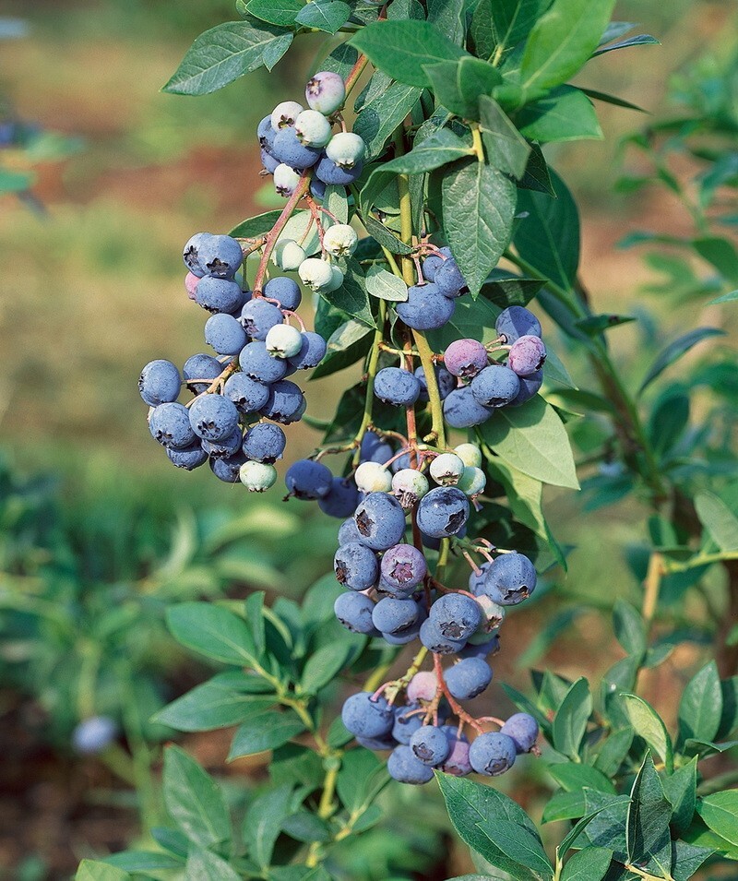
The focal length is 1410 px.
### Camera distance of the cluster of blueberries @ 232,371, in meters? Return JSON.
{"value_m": 0.422}

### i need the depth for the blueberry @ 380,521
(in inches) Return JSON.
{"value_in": 16.3}

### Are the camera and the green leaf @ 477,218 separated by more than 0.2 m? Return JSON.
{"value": true}

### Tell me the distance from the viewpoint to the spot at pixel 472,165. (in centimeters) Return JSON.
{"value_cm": 40.2}

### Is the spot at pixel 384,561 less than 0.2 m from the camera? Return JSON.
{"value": false}

